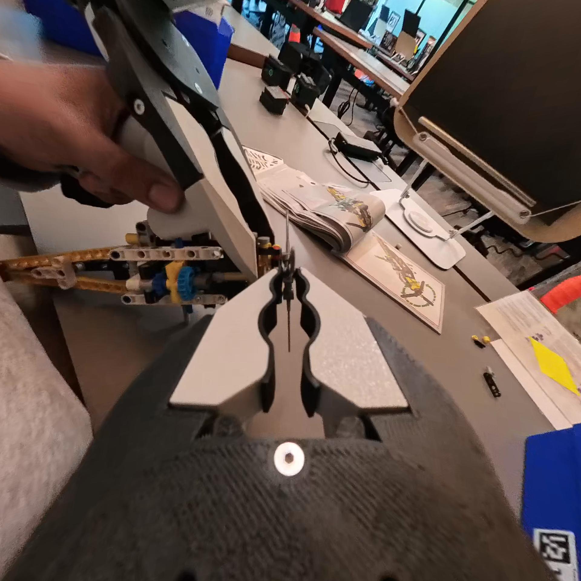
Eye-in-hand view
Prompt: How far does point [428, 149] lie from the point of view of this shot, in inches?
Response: Approximately 15.5 inches.

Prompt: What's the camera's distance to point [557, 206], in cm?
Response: Roughly 34.7 centimeters.

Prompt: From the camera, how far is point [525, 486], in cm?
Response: I'd say 25.4 centimeters.

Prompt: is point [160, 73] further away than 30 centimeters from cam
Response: No

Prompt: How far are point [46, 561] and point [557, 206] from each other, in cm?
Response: Roughly 54.6 centimeters.

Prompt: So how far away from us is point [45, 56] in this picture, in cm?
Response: Point [45, 56] sits about 35.2 centimeters away.

